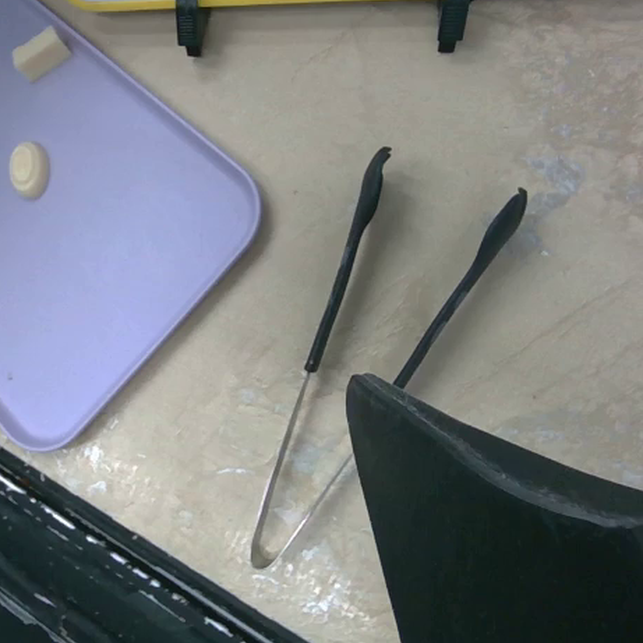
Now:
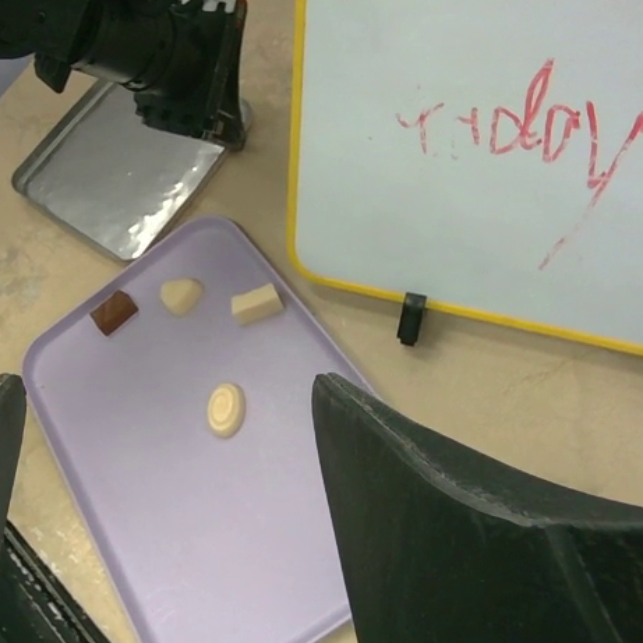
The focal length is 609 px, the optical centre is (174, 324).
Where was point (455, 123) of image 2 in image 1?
out of view
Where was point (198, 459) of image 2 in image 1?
[14, 228]
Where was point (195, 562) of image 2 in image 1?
[30, 326]
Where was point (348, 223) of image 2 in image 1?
out of view
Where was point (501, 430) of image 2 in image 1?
[293, 116]
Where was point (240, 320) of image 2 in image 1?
[28, 75]
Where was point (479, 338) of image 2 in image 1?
[262, 31]
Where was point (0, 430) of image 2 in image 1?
on the gripper
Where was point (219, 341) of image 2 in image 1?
[12, 104]
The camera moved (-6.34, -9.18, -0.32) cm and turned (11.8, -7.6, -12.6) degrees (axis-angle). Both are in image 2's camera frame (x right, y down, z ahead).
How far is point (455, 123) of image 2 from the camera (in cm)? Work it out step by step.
Match in image 1: out of view, so can't triangulate
Depth ≈ 33.4 cm
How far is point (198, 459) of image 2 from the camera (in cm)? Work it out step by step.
Match in image 1: (14, 228)
Lens distortion: small
With the camera's turn undone = (14, 228) rotated by (-11.8, 7.6, 12.6) degrees = (110, 332)
Parallax in y = 332 - 459 = -127 px
Pixels from centre = 332 - 324 = 8 px
Depth = (focal length × move down - pixels from centre × move ahead) / parallax = (609 × (-9.18) - 8 × (-0.32)) / (-127) = (-5590.62 - (-2.56)) / (-127) = -5588.06 / (-127) = 44.0 cm
